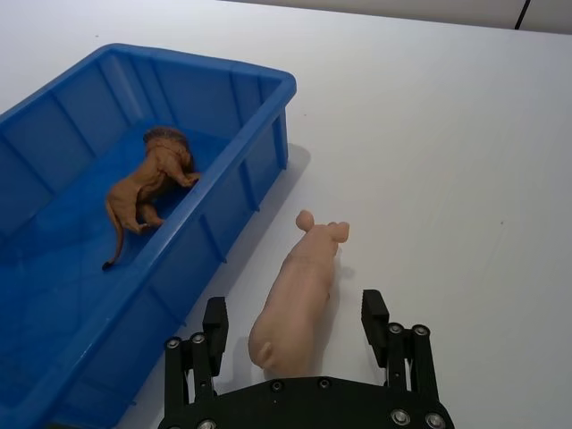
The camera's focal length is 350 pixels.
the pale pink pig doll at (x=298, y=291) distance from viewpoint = 17.1 cm
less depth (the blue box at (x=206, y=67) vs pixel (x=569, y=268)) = pixel (x=569, y=268)
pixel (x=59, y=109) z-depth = 26.7 cm
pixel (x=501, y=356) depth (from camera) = 19.0 cm
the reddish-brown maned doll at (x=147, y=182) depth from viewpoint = 24.8 cm
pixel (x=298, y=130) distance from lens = 32.0 cm
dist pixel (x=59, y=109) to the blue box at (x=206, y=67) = 11.7 cm
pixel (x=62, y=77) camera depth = 26.7 cm
